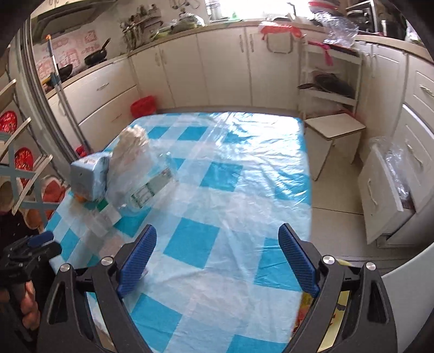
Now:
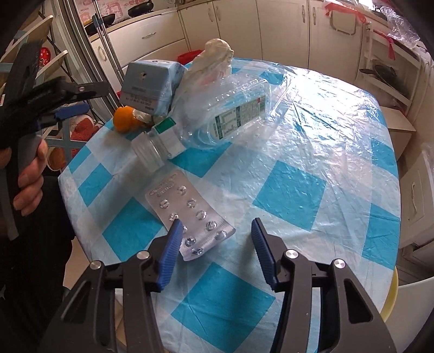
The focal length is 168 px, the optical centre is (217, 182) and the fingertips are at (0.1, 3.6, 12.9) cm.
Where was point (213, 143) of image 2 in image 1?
[137, 211]
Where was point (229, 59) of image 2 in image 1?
[138, 143]
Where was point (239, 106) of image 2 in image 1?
[147, 183]
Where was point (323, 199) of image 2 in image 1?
[216, 243]
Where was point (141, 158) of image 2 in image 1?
[92, 230]
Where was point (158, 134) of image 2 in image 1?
[99, 212]
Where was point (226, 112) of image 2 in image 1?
[138, 190]
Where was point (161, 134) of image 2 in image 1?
[101, 211]
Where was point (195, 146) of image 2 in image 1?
[127, 215]
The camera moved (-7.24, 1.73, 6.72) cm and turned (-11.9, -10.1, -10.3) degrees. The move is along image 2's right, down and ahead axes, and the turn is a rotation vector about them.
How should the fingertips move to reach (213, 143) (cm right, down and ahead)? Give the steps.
Same point in image 1: (137, 211)
Lens distortion: too large to triangulate
Estimated depth: about 17.0 cm
Right of the camera = (x - centre x) * depth / focal length = (213 - 217) * 17.0 / 168 = -0.4 cm
Down from the camera = (y - centre y) * depth / focal length = (143 - 182) * 17.0 / 168 = -3.9 cm
From the fingertips = (right, down, depth) - fingertips = (-0.4, -3.9, 17.0) - (0.1, 3.6, 12.9) = (-0.5, -7.5, 4.1) cm
Would closing now pinch that exact spot? no
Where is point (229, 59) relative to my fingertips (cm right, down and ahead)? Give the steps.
Same point in image 1: (138, 143)
Lens distortion: too large to triangulate
Estimated depth: about 14.7 cm
Right of the camera: about 1.3 cm
Down from the camera: about -13.5 cm
From the fingertips = (right, down, depth) - fingertips = (1.3, -13.5, 14.7) - (0.1, 3.6, 12.9) = (1.2, -17.1, 1.8) cm
Would closing now pinch that exact spot? no
